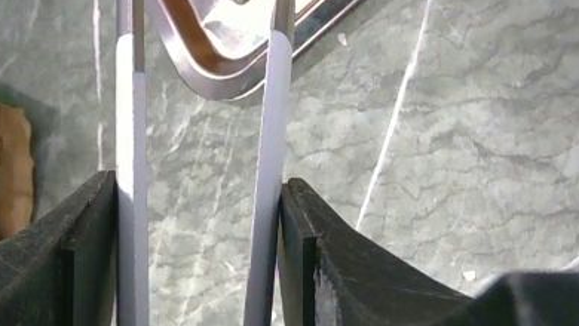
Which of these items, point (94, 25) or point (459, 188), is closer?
point (459, 188)

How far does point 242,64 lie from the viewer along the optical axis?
0.30 meters

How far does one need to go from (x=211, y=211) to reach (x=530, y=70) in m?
0.16

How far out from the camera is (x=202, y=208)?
0.33 meters

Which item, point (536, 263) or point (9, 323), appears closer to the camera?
point (9, 323)

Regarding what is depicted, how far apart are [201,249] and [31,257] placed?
24.0cm

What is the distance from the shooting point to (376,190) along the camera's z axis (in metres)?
0.27

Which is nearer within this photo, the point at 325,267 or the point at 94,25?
the point at 325,267

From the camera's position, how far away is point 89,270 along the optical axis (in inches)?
4.09

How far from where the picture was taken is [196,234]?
331 millimetres

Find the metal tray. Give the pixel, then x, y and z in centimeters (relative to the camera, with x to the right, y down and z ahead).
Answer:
(217, 61), at (-3.6, -5.0, 31.3)

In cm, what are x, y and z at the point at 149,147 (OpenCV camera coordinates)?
(-7.7, -0.9, 34.7)

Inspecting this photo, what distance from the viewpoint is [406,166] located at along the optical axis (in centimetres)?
26.6

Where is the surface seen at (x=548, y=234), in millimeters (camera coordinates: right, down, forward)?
(90, 25, 238)

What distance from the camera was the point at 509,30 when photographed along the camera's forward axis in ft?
0.79

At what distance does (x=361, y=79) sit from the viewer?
27.4 cm

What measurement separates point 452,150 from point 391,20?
58mm
